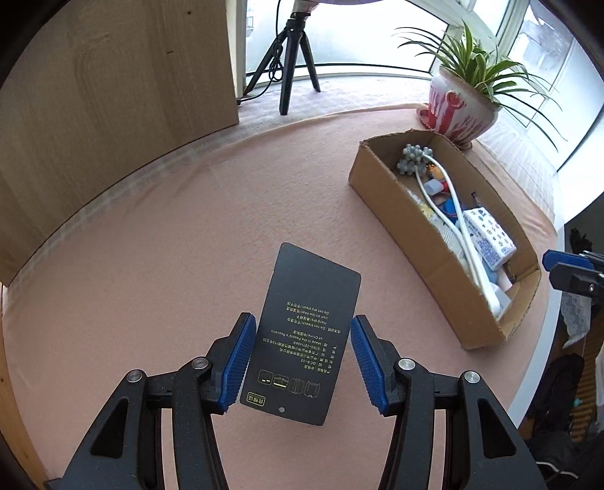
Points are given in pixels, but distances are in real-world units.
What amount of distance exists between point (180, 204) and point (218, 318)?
0.467ft

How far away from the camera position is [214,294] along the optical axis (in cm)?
20.1

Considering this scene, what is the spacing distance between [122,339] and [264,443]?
166mm

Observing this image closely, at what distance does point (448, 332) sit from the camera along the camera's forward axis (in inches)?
8.13

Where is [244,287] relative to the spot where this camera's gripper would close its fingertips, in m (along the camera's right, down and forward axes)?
(-0.054, -0.007, 0.077)

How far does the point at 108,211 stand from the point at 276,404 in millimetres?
309

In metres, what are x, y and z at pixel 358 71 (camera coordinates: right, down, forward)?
(0.157, -0.526, 0.488)

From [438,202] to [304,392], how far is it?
0.964ft

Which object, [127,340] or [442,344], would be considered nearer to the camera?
[127,340]

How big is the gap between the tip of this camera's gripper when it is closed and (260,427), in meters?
0.117

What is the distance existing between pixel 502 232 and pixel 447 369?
6.78 inches

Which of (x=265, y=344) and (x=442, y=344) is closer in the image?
(x=265, y=344)

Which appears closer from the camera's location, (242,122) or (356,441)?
(356,441)

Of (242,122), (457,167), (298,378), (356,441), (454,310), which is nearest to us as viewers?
(298,378)

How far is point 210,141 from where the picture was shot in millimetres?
298

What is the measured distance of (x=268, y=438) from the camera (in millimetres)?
150

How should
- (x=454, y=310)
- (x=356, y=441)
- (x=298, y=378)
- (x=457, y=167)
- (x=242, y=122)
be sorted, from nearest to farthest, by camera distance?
1. (x=298, y=378)
2. (x=356, y=441)
3. (x=454, y=310)
4. (x=457, y=167)
5. (x=242, y=122)

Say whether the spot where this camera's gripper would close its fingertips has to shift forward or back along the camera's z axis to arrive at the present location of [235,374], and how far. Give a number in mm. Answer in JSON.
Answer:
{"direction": "back", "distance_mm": 53}

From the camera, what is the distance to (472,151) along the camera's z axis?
0.389 meters

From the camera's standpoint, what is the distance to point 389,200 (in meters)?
0.221

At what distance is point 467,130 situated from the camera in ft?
1.061

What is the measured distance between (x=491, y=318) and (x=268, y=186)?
0.273 metres

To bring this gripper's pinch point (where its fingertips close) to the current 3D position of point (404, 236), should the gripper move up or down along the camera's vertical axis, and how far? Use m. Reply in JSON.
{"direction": "up", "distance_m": 0.055}

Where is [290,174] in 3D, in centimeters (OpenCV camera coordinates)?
(-1.6, -10.2, 27.5)

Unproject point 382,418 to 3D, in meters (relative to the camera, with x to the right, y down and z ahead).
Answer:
(0.073, 0.148, 0.165)

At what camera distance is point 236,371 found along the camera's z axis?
0.260 ft

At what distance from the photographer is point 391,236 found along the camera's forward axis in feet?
0.817
